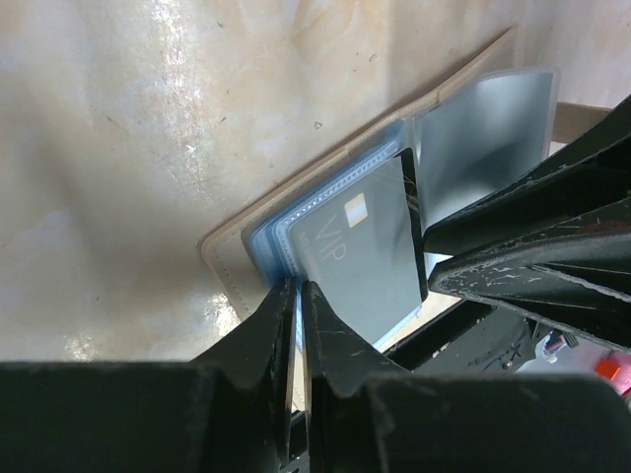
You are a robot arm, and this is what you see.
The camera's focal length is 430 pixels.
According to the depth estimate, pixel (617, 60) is 26.0 cm from the camera.
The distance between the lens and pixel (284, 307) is 11.2 cm.
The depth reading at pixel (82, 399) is 3.1 cm.
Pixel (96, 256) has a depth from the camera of 10.6 cm.
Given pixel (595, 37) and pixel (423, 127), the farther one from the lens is pixel (595, 37).
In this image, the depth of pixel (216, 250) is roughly 13.0 cm.
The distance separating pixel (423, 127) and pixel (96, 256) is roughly 11.8 cm.
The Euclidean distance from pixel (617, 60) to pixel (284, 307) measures 27.0 cm.
